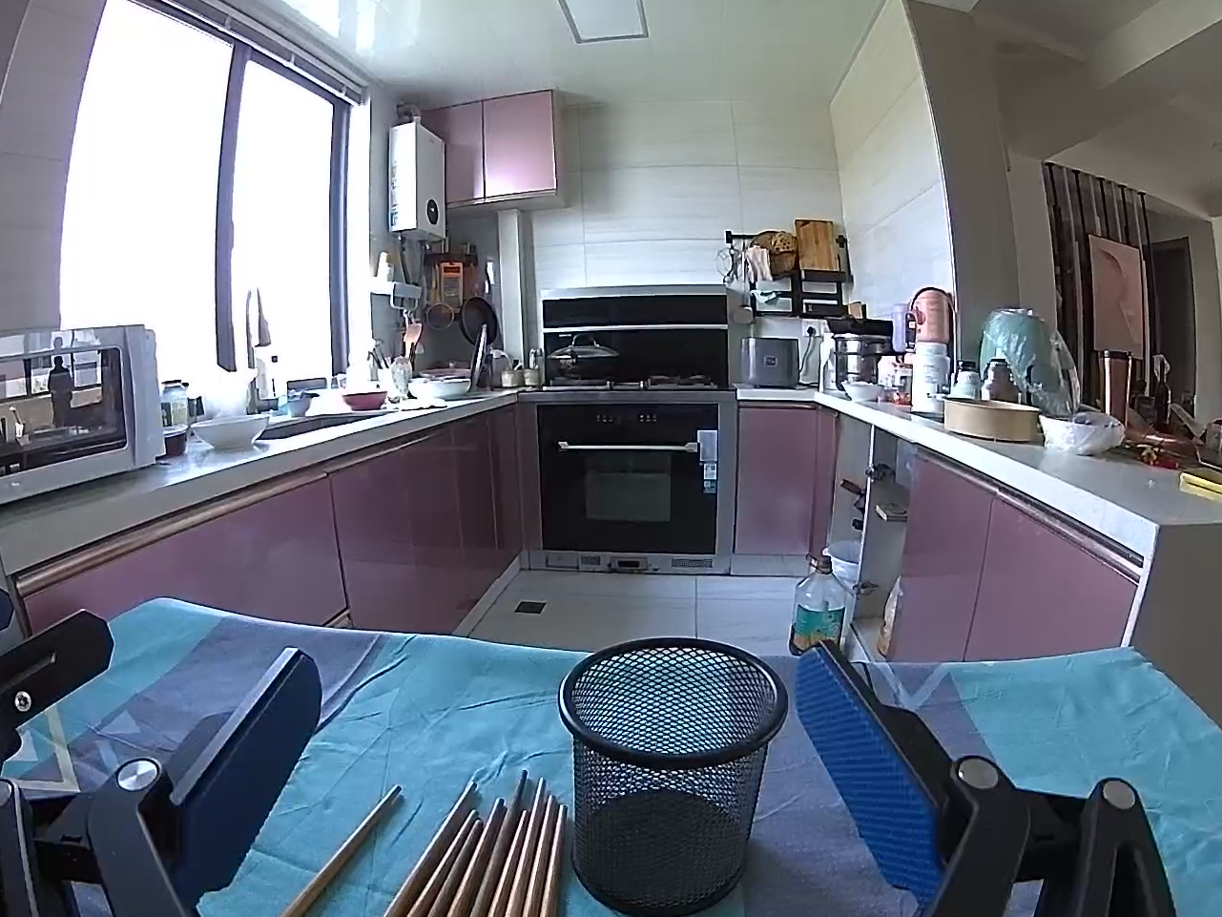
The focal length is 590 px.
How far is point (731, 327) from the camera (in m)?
2.591
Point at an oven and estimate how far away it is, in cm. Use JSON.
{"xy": [638, 487], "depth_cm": 240.7}
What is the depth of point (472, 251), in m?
2.796
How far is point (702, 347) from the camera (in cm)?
258.4
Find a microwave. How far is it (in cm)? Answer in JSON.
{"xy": [66, 401], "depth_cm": 65.9}
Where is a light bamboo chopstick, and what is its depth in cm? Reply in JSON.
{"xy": [416, 879], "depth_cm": 21.5}
